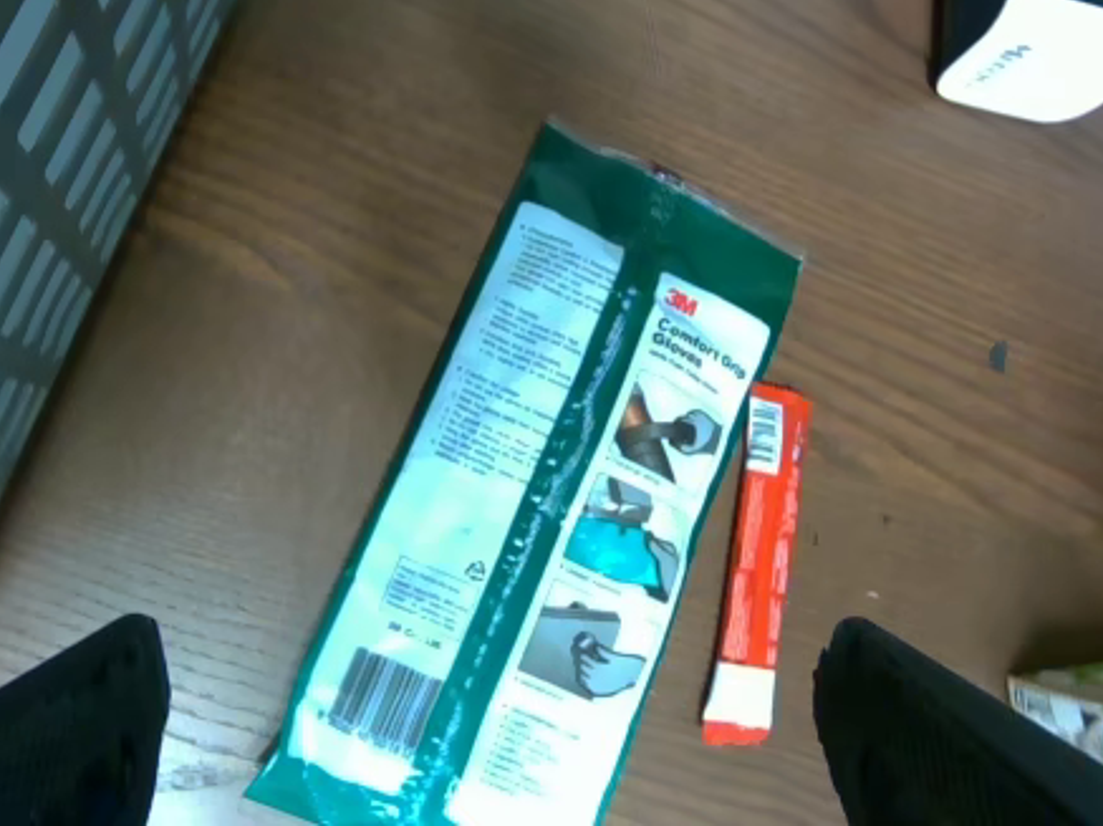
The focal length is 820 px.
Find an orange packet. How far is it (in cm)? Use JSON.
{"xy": [778, 410], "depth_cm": 37.3}
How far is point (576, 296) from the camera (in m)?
0.35
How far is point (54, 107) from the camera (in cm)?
17.4
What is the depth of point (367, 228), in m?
0.35
